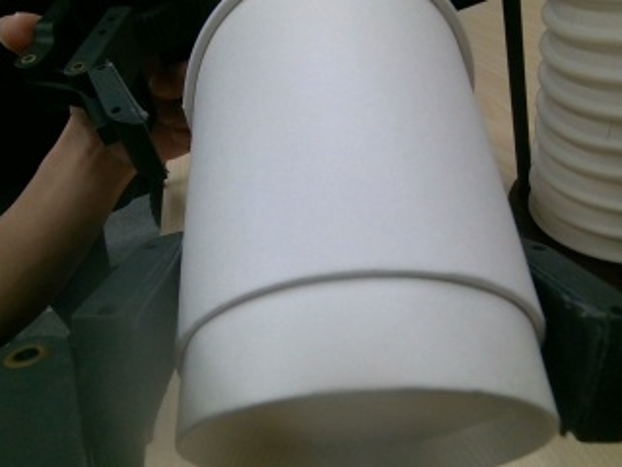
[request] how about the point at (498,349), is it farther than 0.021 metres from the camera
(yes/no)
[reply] yes
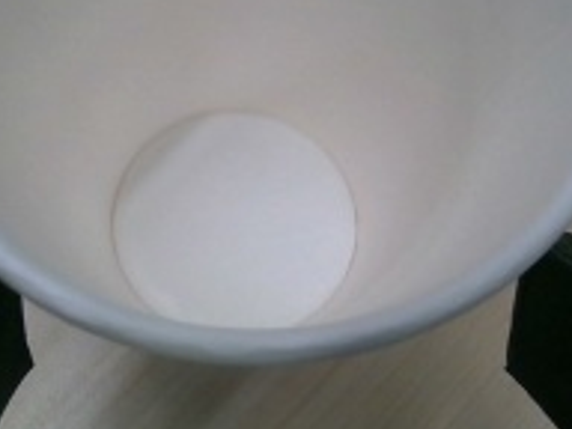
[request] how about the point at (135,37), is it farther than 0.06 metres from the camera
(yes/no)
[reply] yes
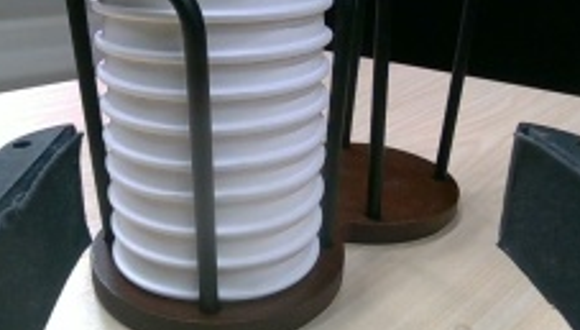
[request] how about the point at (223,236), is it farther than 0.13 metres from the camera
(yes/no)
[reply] yes
